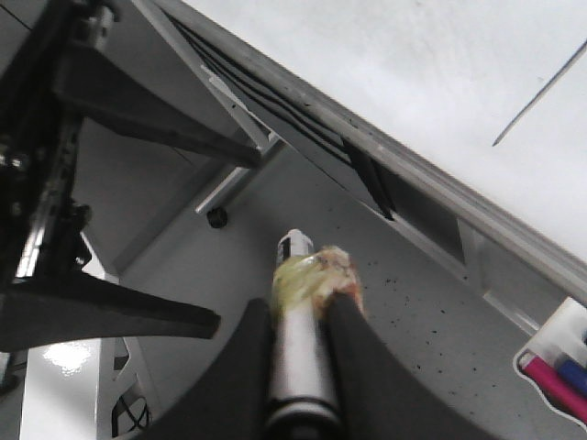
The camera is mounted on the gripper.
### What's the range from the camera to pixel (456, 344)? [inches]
39.4 inches

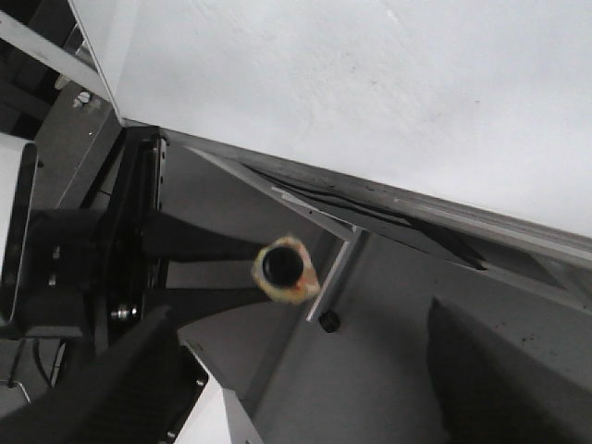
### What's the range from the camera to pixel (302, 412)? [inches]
53.4 inches

